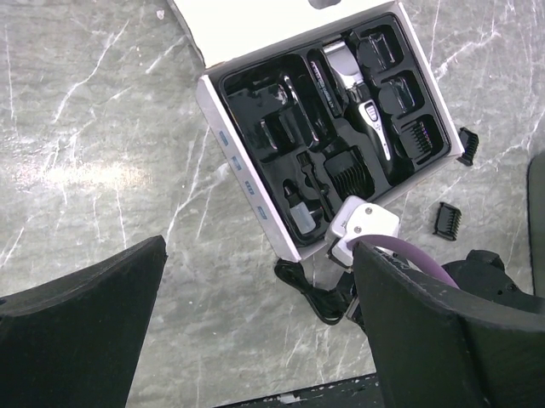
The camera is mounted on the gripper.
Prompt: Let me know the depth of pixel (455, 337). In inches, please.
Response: Roughly 2.6 inches from the viewpoint.

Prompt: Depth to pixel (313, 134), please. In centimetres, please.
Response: Estimated at 37.4 centimetres.

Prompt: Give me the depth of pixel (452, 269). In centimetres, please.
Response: About 21.0 centimetres.

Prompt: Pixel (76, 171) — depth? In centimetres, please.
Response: About 32.7 centimetres.

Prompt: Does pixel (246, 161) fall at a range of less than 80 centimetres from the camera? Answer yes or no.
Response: yes

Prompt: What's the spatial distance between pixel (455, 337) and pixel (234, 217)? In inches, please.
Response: Roughly 12.8 inches in a straight line.

